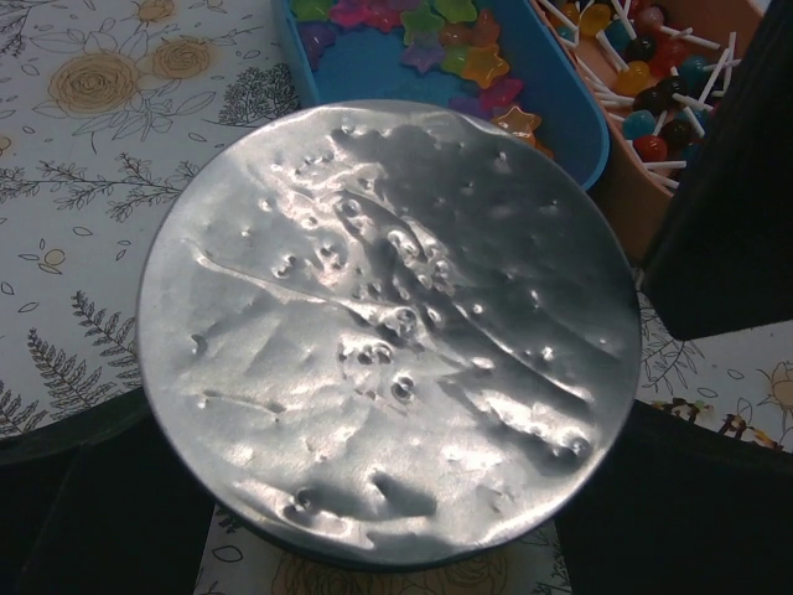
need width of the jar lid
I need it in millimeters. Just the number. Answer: 80
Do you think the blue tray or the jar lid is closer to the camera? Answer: jar lid
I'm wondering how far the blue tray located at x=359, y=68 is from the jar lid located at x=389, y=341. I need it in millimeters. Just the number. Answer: 195
